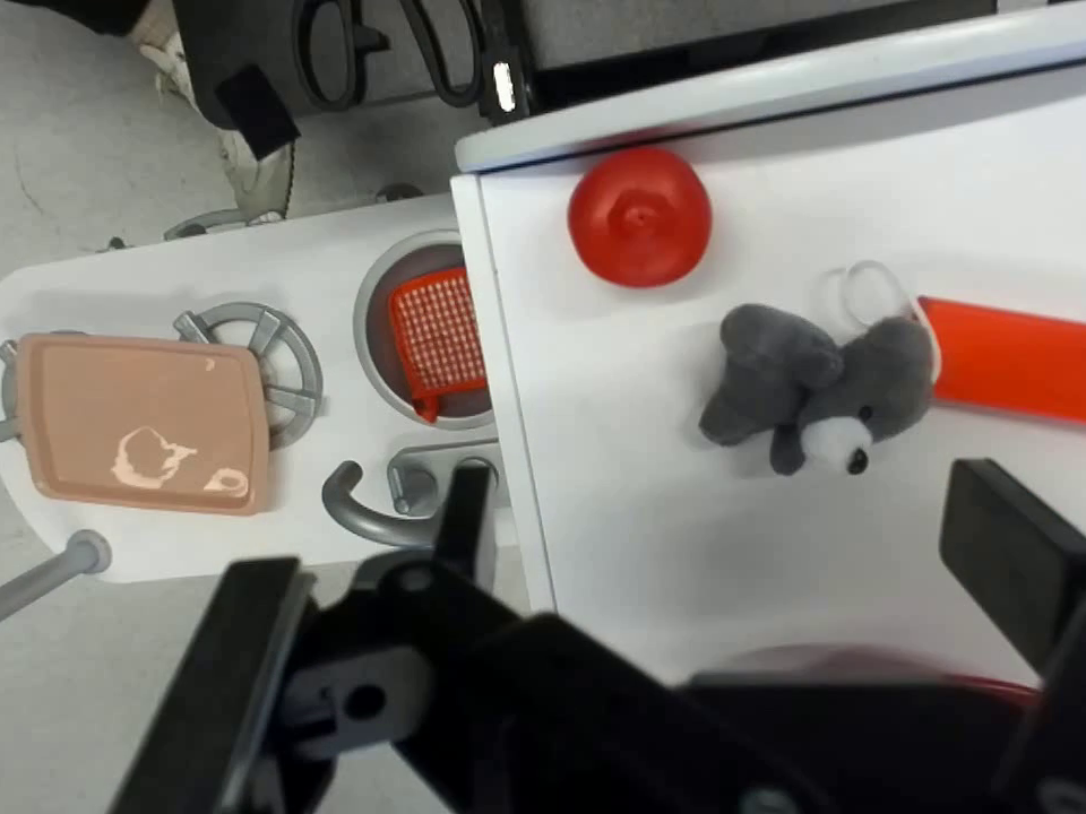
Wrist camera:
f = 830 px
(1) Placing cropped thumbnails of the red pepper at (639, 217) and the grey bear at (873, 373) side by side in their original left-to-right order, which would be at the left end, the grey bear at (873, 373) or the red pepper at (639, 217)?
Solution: The red pepper.
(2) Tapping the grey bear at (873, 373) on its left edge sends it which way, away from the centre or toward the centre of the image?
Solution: Away from the centre.
